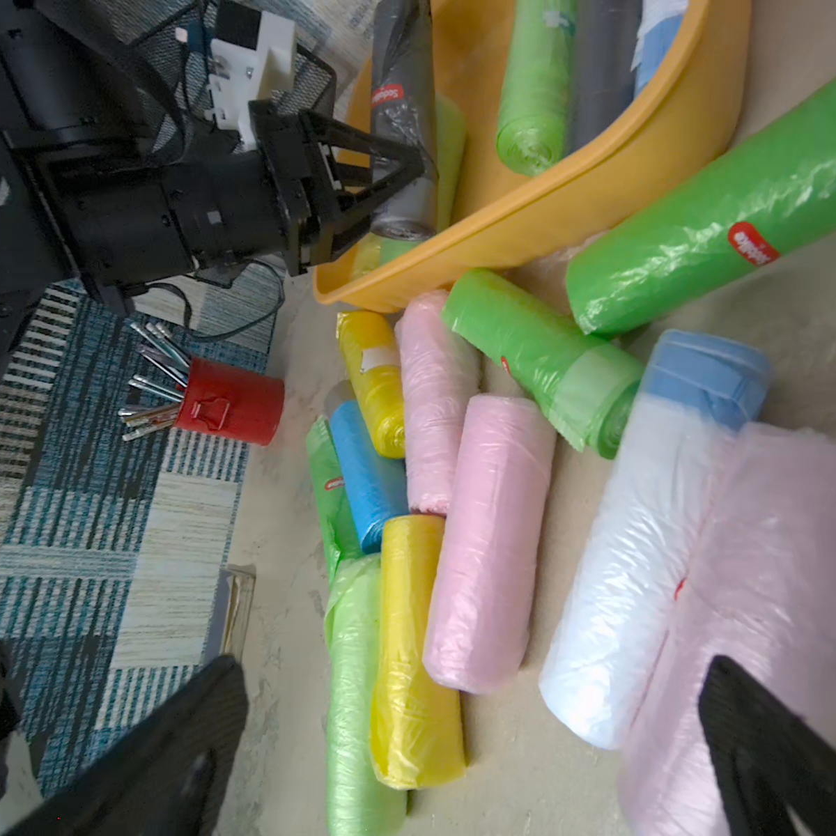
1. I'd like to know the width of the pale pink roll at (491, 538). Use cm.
about 4.9 cm
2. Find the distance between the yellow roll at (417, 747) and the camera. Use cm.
about 24.8 cm
